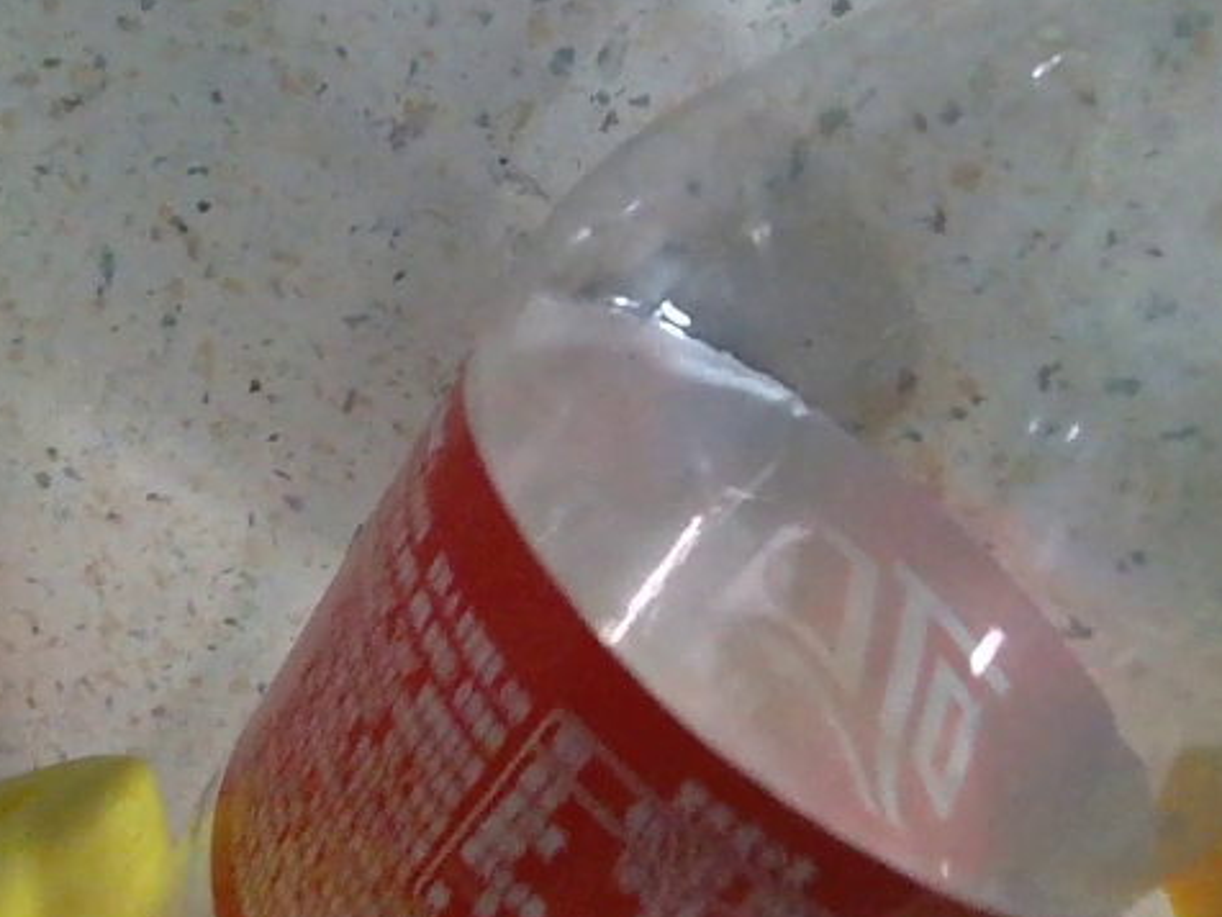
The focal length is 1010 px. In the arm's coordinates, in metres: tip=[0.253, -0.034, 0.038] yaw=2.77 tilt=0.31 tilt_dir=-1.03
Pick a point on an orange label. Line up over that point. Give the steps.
Orange label: at (476, 838)
Going straight down, the gripper lands at: (716, 659)
Offset right in the image: about -0.004 m
Offset up in the image: about 0.018 m (measured in the arm's xy plane; from this camera angle, the point appears below the landing spot)
Image right, in the arm's axes = (cos(yaw), sin(yaw)) = (cos(2.77), sin(2.77)) = (-0.932, 0.363)
Image up, in the arm's axes = (-sin(yaw), cos(yaw)) = (-0.363, -0.932)
Move = offset right * image right + offset up * image up = -0.004 * (-0.932, 0.363) + 0.018 * (-0.363, -0.932) = (-0.003, -0.018) m
New position = tip + move = (0.253, -0.034) + (-0.003, -0.018) = (0.250, -0.052) m
Distance to move = sqrt((-0.003)^2 + (-0.018)^2) = 0.018 m
Lined up already (within 0.02 m)? 0.018 < 0.02, so yes
